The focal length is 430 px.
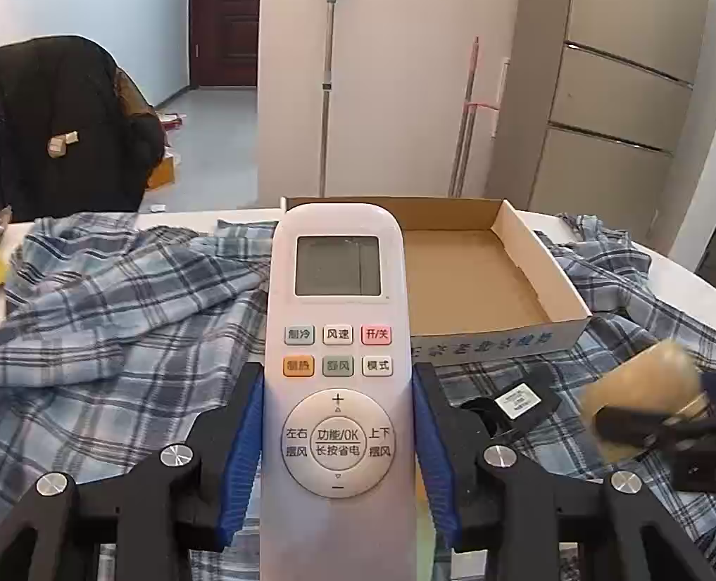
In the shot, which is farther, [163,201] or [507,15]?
[163,201]

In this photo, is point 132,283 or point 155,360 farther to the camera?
point 132,283

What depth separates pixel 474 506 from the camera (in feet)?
0.222

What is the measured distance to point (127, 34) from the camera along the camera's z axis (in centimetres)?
237.5

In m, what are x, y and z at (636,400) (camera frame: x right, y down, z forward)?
(0.136, 0.056, 0.175)

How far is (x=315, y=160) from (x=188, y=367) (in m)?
1.481

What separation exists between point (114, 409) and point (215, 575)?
5.23 inches

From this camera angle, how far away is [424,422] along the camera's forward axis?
0.097 m

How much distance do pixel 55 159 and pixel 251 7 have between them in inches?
126.28

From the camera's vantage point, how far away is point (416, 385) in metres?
0.109

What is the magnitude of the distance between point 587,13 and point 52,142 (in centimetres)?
162.1

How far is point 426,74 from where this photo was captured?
1.450 m

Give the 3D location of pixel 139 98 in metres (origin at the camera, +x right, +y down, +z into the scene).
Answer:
(-0.698, -0.608, 1.161)

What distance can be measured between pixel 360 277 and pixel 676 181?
1.839m

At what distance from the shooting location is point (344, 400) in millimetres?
105

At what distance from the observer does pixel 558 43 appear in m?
0.997

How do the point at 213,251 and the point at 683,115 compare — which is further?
the point at 683,115

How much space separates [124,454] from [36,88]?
1.286 m

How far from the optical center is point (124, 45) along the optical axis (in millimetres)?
2372

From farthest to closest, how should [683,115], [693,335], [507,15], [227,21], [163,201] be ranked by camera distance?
1. [227,21]
2. [163,201]
3. [507,15]
4. [683,115]
5. [693,335]

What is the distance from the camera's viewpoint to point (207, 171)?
228.8 centimetres

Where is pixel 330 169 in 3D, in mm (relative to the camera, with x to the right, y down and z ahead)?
(-108, -480, 1676)

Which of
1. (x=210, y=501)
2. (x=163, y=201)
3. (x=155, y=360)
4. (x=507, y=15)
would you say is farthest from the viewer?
(x=163, y=201)
